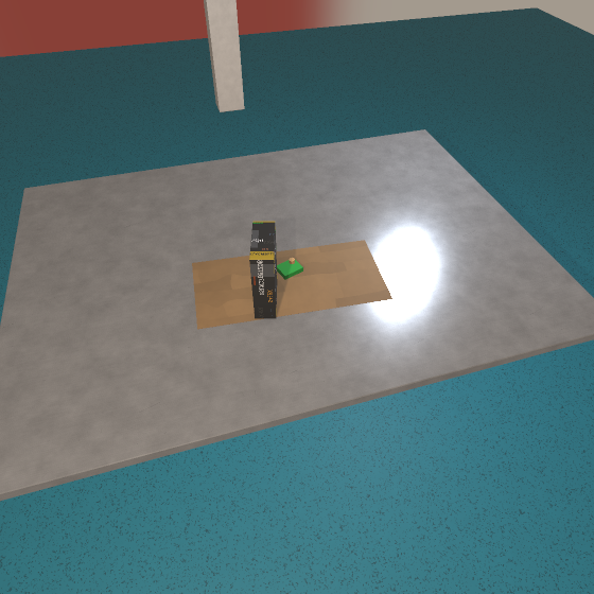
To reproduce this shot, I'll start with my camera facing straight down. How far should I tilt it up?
approximately 43 degrees

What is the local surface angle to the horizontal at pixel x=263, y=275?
approximately 90 degrees

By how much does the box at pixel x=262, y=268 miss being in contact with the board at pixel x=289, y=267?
approximately 1.9 cm

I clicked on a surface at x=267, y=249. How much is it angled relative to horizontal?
approximately 1 degree

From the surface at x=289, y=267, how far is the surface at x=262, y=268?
approximately 24.1 cm

